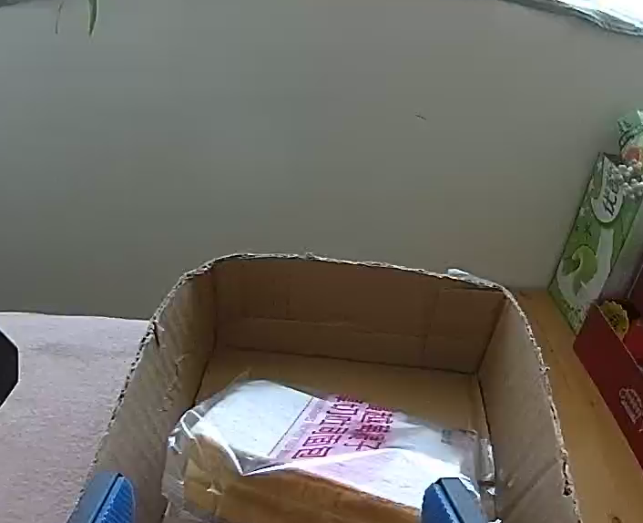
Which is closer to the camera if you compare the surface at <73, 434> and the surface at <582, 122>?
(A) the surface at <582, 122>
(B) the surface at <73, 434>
(B)

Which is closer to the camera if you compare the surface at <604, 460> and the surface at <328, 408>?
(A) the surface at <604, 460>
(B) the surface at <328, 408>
(B)

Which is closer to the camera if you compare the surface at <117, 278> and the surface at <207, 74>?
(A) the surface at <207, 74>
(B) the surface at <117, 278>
(A)

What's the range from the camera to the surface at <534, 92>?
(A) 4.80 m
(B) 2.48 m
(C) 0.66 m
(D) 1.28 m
(C)

